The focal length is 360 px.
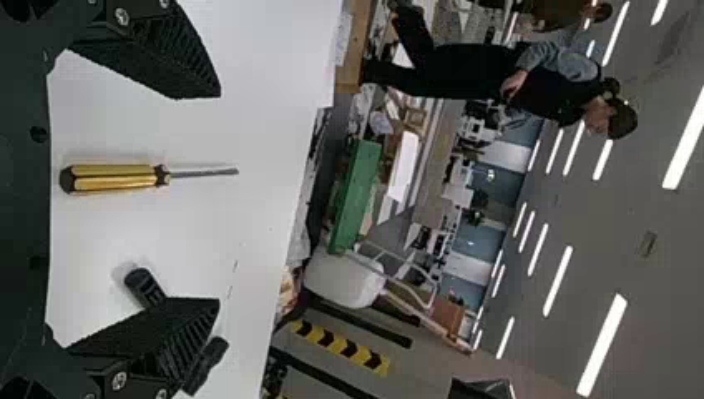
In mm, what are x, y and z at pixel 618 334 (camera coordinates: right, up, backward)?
(2624, -1351, -3515)

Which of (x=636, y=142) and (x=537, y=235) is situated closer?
(x=636, y=142)

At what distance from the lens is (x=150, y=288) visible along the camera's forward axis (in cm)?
32.3

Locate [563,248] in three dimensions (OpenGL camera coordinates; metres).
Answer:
(3.682, -0.881, -6.233)

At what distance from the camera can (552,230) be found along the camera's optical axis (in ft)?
24.50

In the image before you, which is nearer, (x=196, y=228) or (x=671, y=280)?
(x=196, y=228)

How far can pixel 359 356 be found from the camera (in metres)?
2.56

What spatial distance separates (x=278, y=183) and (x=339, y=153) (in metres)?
2.18

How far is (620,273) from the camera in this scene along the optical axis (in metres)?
3.93

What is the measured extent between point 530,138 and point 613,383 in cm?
942.2

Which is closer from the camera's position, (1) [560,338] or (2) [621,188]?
(2) [621,188]

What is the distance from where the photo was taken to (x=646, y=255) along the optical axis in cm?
348.5

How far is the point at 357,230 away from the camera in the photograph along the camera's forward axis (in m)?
2.94

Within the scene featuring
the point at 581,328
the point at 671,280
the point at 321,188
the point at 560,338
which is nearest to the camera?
the point at 321,188

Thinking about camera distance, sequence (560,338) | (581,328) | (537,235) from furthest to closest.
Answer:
(537,235) > (560,338) > (581,328)

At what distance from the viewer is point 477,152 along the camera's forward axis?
29.498ft

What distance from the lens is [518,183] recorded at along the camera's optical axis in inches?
450.54

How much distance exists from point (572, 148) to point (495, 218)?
4.33 meters

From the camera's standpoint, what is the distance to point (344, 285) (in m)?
2.50

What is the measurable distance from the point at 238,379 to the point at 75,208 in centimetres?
42.2

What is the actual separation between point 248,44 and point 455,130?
24.499 feet

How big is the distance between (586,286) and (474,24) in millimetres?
4300

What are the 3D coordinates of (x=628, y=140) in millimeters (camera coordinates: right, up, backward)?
(3771, 786, -4870)
